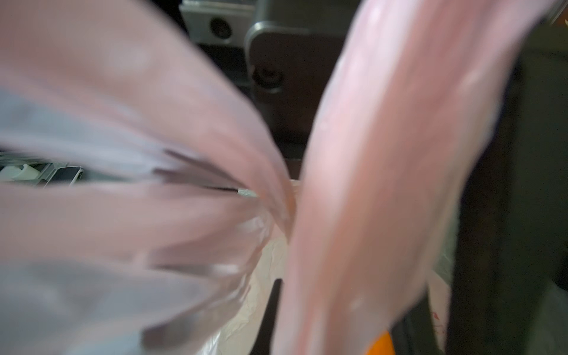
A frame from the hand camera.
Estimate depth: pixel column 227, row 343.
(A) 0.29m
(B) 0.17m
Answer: A
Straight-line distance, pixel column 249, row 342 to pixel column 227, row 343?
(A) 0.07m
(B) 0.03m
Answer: B
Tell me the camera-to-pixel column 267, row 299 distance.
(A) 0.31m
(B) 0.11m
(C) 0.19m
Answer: A
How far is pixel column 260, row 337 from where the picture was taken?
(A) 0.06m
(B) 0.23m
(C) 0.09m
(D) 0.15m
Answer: A
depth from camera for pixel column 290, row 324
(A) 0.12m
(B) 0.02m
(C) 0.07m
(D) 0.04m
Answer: C
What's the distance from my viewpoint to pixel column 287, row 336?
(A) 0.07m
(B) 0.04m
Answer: A
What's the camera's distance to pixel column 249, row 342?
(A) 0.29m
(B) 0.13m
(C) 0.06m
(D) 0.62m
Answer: A
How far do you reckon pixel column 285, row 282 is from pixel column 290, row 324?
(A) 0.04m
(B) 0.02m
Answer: B
